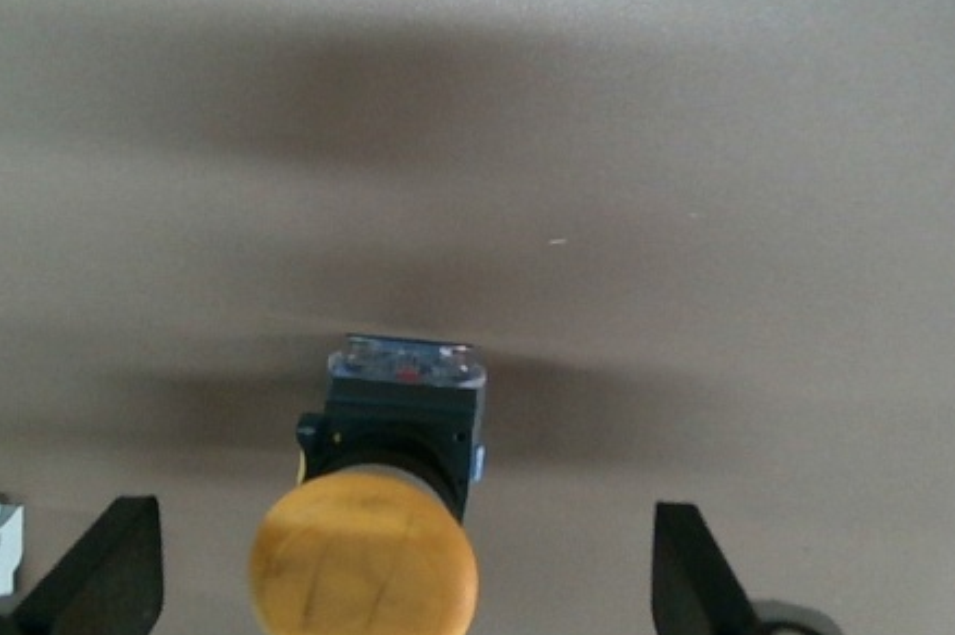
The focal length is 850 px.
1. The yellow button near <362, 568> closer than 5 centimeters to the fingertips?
yes
